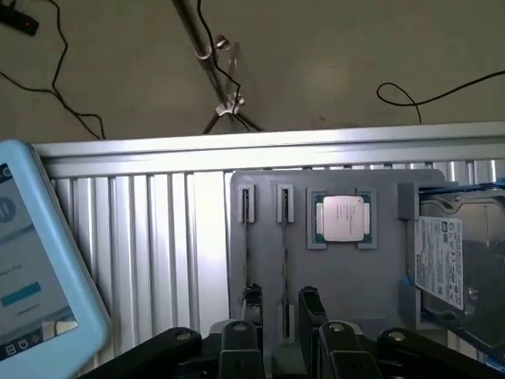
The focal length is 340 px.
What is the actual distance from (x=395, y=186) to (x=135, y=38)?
115.8 cm

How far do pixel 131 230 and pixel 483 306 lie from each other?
0.965 ft

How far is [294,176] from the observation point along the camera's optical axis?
327 millimetres

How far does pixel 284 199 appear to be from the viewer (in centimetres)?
30.9

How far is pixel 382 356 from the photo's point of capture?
9.9cm

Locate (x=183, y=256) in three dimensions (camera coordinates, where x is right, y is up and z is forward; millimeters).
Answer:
(-68, -66, 331)

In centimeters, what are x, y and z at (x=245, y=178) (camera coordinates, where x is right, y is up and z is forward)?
(-0.7, 1.1, 33.0)

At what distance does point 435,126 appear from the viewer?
13.07 inches

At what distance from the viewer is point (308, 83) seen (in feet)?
3.804

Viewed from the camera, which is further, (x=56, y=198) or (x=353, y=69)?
(x=353, y=69)

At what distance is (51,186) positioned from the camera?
1.037 ft

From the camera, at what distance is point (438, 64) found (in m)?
1.149

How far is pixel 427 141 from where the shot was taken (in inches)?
13.11

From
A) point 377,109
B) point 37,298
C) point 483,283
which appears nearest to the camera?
point 483,283

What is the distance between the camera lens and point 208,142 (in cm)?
33.7

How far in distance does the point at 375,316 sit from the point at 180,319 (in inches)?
7.39

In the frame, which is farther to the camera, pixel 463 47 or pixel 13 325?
pixel 463 47

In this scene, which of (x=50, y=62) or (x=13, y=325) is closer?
(x=13, y=325)

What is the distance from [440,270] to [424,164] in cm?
12.0

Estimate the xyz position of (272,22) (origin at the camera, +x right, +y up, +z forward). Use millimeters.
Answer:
(72, 579, 1182)

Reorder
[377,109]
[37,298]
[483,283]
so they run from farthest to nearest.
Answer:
[377,109] → [37,298] → [483,283]

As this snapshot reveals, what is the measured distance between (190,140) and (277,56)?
0.941 m

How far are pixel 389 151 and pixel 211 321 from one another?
24.1cm
